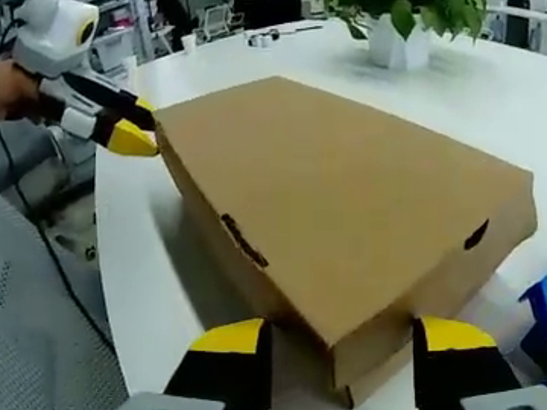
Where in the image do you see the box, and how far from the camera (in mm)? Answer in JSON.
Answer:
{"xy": [339, 202], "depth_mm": 136}

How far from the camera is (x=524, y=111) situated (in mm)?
382

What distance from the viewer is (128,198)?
0.38m

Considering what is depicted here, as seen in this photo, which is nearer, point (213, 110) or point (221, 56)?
point (213, 110)

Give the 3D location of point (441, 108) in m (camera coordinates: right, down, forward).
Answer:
(0.254, -0.149, 0.428)

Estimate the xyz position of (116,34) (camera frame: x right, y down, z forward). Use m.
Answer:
(-1.130, -1.095, 1.762)

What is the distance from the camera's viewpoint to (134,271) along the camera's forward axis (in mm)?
277

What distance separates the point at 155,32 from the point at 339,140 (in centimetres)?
558.3

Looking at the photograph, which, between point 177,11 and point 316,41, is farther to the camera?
point 177,11

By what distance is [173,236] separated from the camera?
306 millimetres

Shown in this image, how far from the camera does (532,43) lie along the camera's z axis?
2.91 m

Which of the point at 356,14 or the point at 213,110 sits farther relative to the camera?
the point at 356,14

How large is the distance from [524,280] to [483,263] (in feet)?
0.34

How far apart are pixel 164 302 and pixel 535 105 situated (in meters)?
0.61

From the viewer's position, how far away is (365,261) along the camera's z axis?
0.357 feet

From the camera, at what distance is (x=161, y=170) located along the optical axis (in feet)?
1.38

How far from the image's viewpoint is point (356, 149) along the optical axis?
0.17 m

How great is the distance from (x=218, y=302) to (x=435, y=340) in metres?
0.18
